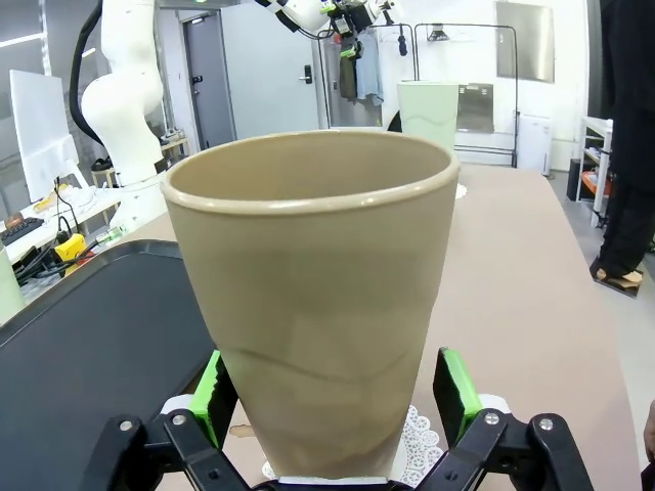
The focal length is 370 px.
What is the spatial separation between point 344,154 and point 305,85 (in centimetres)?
406.4

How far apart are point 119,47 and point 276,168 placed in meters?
0.679

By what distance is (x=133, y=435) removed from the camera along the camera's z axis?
81 millimetres

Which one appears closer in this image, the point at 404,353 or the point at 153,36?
the point at 404,353

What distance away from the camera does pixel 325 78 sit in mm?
3658

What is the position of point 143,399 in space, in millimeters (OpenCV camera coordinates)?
(-127, 98, 216)

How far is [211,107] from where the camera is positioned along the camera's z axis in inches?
171.84

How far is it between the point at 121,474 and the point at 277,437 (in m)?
0.054

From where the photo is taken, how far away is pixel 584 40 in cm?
258.9

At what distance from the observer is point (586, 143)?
241.0cm

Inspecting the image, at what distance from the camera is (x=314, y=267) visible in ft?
0.230

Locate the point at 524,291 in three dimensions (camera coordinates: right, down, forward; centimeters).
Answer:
(16.9, 3.2, 29.6)

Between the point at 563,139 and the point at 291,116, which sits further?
the point at 291,116

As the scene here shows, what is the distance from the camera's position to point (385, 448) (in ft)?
0.394

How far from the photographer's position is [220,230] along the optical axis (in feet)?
0.226

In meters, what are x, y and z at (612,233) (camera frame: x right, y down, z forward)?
(1.519, -0.115, 1.612)

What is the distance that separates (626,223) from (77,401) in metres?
2.141

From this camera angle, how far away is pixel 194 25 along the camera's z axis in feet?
12.807

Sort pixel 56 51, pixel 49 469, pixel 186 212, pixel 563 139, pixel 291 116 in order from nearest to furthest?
pixel 186 212, pixel 49 469, pixel 56 51, pixel 563 139, pixel 291 116

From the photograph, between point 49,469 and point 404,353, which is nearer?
point 404,353

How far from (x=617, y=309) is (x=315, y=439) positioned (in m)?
1.996

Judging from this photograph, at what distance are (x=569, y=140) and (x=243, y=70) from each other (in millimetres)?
3636

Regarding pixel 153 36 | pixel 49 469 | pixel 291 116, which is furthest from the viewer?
pixel 291 116
